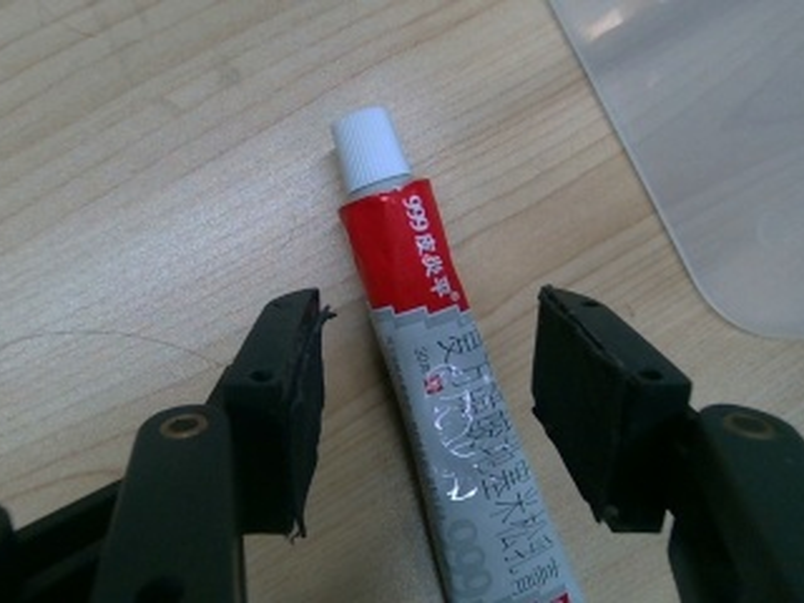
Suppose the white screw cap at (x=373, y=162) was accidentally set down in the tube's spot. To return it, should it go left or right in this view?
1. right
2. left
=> 2. left
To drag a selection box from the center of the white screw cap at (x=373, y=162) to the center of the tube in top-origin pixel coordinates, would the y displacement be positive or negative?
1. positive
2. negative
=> 1. positive
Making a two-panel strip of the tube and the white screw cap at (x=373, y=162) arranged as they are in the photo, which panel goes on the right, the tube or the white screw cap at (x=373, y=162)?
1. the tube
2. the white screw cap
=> 1. the tube
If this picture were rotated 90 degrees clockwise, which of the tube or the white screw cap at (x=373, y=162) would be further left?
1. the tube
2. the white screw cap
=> 1. the tube
